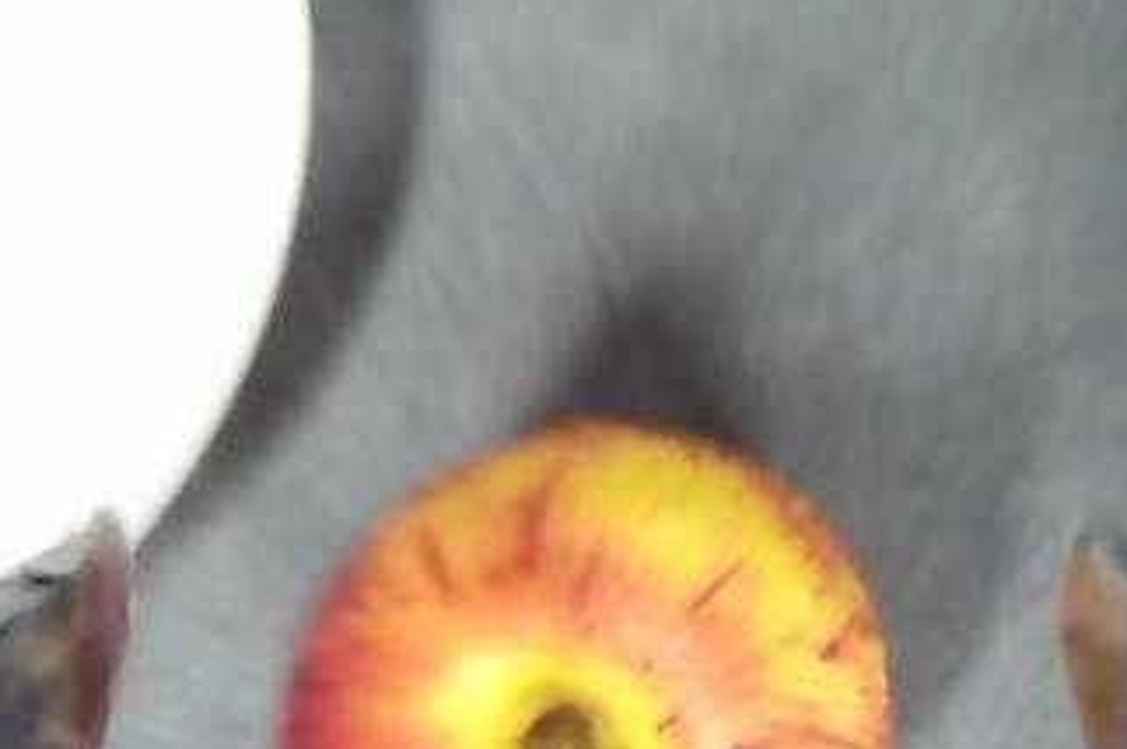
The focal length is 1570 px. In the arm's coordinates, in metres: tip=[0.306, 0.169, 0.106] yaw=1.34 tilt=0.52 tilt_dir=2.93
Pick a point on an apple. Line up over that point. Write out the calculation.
Apple: pixel (586, 740)
Going straight down, the gripper lands at: (600, 557)
Gap right in the picture ≈ -0.001 m
Gap up in the picture ≈ -0.018 m
Picture right, in the arm's axes = (cos(yaw), sin(yaw)) = (cos(1.34), sin(1.34)) = (0.229, 0.973)
Picture up, in the arm's axes = (-sin(yaw), cos(yaw)) = (-0.973, 0.229)
Move = gap right × picture right + gap up × picture up = -0.001 × (0.229, 0.973) + (-0.018) × (-0.973, 0.229) = (0.017, -0.005) m
Goal = tip + move = (0.306, 0.169) + (0.017, -0.005) = (0.323, 0.164) m
Length of the move = √(0.017² + (-0.005)²) = 0.018 m
Already lined up (within 0.02 m)? 0.018 < 0.02, so yes
